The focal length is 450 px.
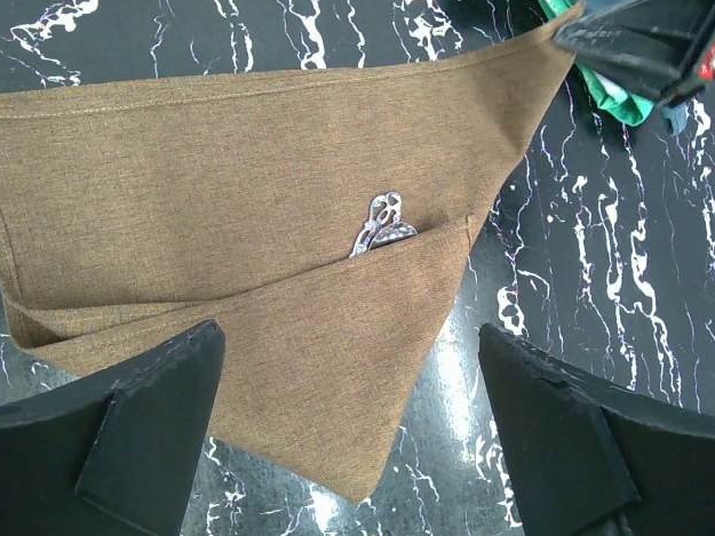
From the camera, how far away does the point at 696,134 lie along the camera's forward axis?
0.49 meters

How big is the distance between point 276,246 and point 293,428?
0.12 metres

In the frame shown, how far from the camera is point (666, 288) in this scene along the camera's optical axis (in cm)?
45.7

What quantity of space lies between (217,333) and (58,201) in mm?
202

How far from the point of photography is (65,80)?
0.28 metres

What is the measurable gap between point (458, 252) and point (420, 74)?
0.15 metres

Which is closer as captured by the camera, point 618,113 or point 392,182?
point 392,182

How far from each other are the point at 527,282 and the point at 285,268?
0.712ft

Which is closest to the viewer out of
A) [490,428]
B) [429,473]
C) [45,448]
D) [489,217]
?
[45,448]

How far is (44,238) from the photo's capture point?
0.27 meters

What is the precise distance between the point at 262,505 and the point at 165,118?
10.64 inches

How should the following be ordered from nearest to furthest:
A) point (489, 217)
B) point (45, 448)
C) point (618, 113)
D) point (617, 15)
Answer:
point (45, 448) → point (617, 15) → point (489, 217) → point (618, 113)

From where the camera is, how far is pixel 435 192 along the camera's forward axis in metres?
0.36

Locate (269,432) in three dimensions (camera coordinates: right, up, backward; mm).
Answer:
(-57, -107, -287)

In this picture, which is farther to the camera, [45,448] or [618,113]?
[618,113]

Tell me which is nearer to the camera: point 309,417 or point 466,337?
point 309,417

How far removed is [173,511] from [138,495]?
2.3 centimetres

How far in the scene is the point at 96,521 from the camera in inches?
2.99

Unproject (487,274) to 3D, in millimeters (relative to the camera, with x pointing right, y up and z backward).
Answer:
(111, -6, -380)

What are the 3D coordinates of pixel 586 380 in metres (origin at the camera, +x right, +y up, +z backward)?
(0.052, -0.025, -0.099)

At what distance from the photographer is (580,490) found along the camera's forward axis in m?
0.08

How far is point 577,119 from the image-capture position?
43.0cm

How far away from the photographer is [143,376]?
9.2cm
